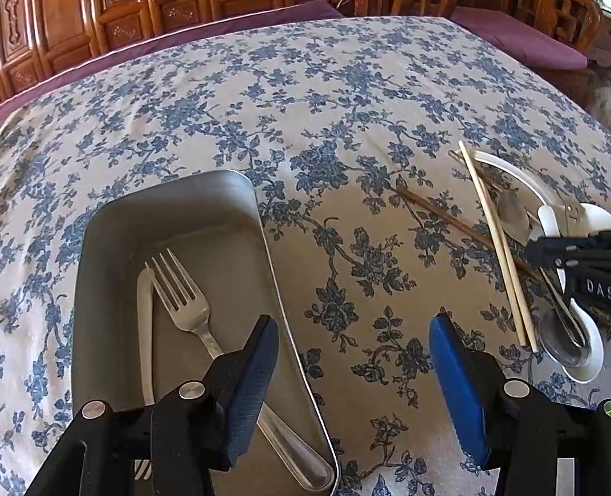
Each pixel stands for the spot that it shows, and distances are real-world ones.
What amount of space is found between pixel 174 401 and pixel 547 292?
246mm

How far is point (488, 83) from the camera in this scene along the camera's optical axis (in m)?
0.41

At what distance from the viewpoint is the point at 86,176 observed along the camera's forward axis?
32.9cm

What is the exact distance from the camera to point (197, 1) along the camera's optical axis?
97.4 centimetres

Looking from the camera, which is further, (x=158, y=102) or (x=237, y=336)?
(x=158, y=102)

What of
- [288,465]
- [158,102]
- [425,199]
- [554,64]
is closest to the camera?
[288,465]

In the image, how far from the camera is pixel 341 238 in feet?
0.83

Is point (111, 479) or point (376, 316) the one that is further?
point (376, 316)

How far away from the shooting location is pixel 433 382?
7.26 inches

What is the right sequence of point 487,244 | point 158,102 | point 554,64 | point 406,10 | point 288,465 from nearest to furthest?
point 288,465 < point 487,244 < point 158,102 < point 406,10 < point 554,64

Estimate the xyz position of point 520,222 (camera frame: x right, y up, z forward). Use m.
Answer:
(0.174, 0.019, 0.246)

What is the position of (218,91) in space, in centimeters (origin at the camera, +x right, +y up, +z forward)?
(-11.9, 20.0, 41.4)

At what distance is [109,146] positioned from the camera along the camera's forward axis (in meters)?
0.36

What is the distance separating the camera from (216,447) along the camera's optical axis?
0.07 metres

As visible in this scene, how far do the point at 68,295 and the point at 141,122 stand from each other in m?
0.24

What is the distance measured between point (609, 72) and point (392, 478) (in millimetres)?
1853

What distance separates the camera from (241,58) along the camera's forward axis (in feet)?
1.58

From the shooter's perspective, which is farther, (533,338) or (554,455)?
(533,338)

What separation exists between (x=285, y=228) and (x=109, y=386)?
16.9cm

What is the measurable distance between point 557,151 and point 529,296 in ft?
0.71

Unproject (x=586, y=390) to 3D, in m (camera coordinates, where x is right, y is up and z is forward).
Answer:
(0.179, -0.098, 0.161)

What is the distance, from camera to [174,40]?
0.93 meters

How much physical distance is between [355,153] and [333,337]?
18.0 cm
